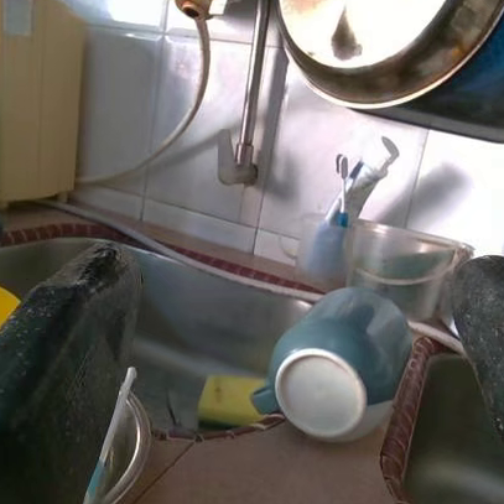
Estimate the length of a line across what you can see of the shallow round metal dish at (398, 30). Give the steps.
Physical size ≈ 22.2 cm
Endpoints: (282, 30), (492, 30)
Apparent size = 492 − 282 = 210 px
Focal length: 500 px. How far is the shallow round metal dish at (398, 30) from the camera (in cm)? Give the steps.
Depth = focal length × physical size ÷ apparent size = 500 × 22.2 ÷ 210 = 52.9 cm
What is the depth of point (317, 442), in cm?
31.0
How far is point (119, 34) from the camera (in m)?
0.724
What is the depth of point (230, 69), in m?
0.659
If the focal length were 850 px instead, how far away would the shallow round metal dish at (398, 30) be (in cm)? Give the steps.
Depth = focal length × physical size ÷ apparent size = 850 × 22.2 ÷ 210 = 89.9 cm
